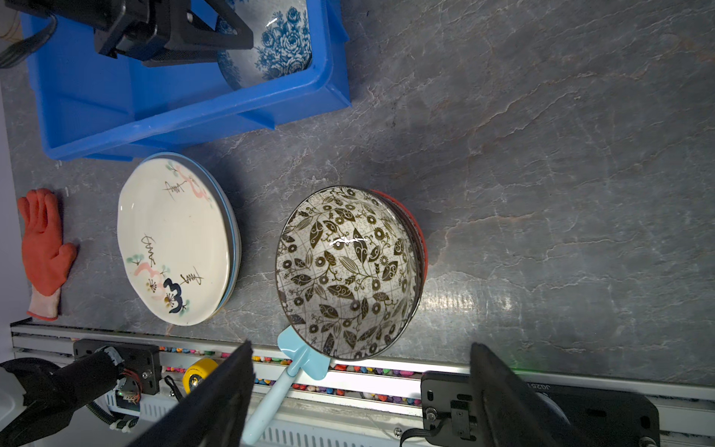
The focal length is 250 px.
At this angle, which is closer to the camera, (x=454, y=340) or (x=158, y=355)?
(x=454, y=340)

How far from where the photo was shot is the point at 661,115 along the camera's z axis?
201 mm

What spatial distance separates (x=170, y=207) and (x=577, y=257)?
1.509 feet

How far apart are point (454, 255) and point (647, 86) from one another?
204mm

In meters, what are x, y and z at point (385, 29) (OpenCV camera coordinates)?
(0.030, -0.192, 0.260)

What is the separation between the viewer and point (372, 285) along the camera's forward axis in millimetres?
223

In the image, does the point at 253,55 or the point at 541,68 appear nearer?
the point at 541,68

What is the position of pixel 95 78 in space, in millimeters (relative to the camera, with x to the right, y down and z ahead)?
(-348, -180, 336)

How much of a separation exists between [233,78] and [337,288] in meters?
0.224

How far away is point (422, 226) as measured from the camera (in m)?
0.268

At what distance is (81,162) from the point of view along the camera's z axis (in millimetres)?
434

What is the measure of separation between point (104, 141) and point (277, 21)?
216 mm

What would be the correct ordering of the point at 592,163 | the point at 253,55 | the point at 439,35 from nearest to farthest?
the point at 592,163
the point at 439,35
the point at 253,55

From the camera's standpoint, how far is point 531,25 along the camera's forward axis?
0.222 meters

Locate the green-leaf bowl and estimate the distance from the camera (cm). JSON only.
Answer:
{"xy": [348, 271], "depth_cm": 23.4}

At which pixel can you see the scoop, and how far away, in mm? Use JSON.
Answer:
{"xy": [297, 360], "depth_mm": 320}

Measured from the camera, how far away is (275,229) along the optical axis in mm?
324

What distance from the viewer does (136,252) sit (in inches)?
14.21

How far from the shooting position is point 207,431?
0.260 ft
